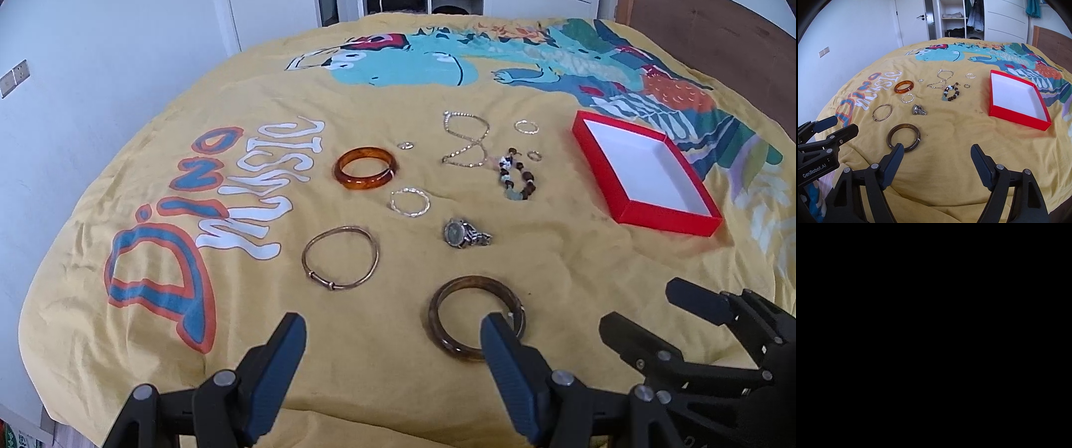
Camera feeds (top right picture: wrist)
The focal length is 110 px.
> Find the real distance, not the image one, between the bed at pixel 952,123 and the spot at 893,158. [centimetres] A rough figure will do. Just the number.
17
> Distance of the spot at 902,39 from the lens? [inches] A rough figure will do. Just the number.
72
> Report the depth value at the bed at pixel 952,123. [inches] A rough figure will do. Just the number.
9
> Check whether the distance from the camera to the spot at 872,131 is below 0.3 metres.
yes
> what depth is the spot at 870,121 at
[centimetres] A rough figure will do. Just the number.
26
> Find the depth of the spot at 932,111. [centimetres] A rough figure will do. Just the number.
27
